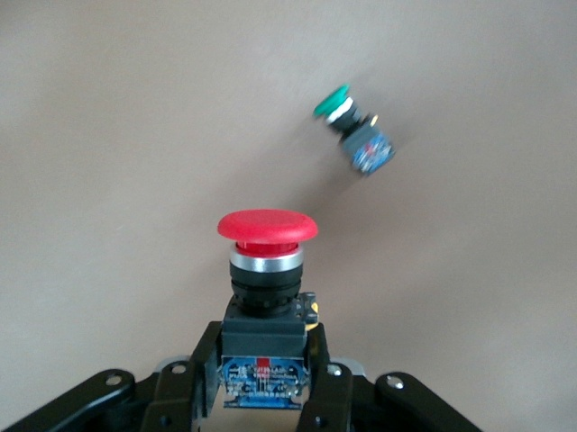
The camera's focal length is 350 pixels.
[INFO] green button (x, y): [352, 126]
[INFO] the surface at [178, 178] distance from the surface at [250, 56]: 0.142 m
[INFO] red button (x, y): [267, 229]
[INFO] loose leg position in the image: no loose leg in this image
